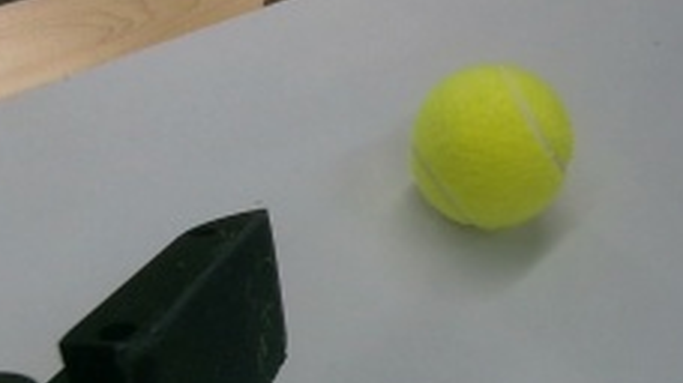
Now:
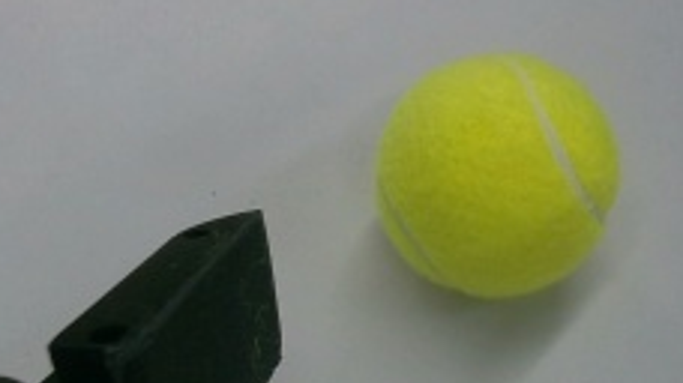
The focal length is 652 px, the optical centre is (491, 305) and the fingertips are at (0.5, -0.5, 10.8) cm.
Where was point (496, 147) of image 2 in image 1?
[488, 113]
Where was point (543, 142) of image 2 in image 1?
[519, 110]
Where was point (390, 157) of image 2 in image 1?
[421, 127]
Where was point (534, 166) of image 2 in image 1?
[513, 124]
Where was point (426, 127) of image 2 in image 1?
[443, 103]
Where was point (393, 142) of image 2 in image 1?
[422, 116]
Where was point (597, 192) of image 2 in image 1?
[556, 145]
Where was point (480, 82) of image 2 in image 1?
[479, 76]
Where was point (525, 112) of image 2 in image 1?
[507, 93]
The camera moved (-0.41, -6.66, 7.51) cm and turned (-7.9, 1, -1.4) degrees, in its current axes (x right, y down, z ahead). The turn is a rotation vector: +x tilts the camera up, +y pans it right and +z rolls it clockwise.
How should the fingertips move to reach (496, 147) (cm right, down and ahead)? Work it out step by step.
Same point in image 1: (488, 113)
Lens distortion: small
Corrected for the turn = (488, 113) rotated by (7.9, -1, 1.4) degrees = (482, 10)
Parallax in y = 10 - 147 = -137 px
Pixels from centre = 10 - 305 = -295 px
Depth = (focal length × move down - pixels from centre × move ahead) / parallax = (652 × (-6.66) - (-295) × 7.51) / (-137) = (-4342.32 - (-2215.45)) / (-137) = -2126.87 / (-137) = 15.5 cm
Right of the camera = (x - centre x) × depth / focal length = (496 - 491) × 15.5 / 652 = 0.1 cm
Down from the camera = (y - centre y) × depth / focal length = (147 - 305) × 15.5 / 652 = -3.8 cm
From the fingertips = (right, down, depth) - fingertips = (0.1, -3.8, 15.5) - (0.5, -0.5, 10.8) = (-0.4, -3.3, 4.7) cm
Between the fingers? no
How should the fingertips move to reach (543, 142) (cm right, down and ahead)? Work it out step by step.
Same point in image 1: (519, 110)
Lens distortion: small
Corrected for the turn = (519, 110) rotated by (7.9, -1, 1.4) degrees = (515, 8)
Parallax in y = 8 - 142 = -134 px
Pixels from centre = 8 - 305 = -297 px
Depth = (focal length × move down - pixels from centre × move ahead) / parallax = (652 × (-6.66) - (-297) × 7.51) / (-134) = (-4342.32 - (-2230.47)) / (-134) = -2111.85 / (-134) = 15.8 cm
Right of the camera = (x - centre x) × depth / focal length = (543 - 491) × 15.8 / 652 = 1.3 cm
Down from the camera = (y - centre y) × depth / focal length = (142 - 305) × 15.8 / 652 = -4.0 cm
From the fingertips = (right, down, depth) - fingertips = (1.3, -4.0, 15.8) - (0.5, -0.5, 10.8) = (0.8, -3.5, 5.0) cm
Between the fingers? no
